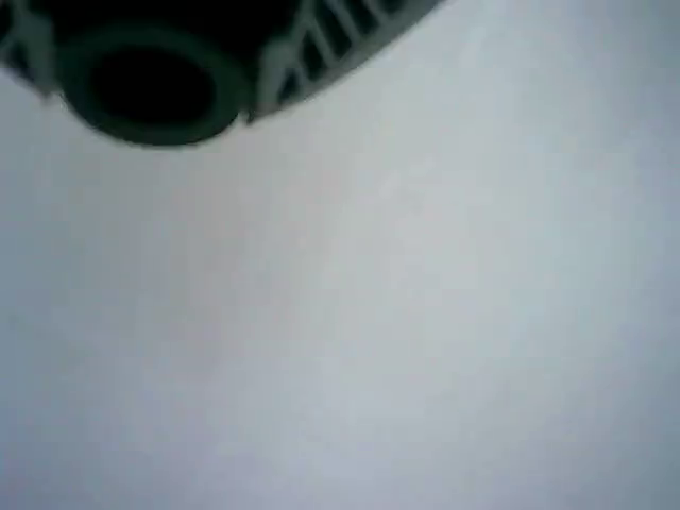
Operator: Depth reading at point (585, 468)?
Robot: 20.0 centimetres
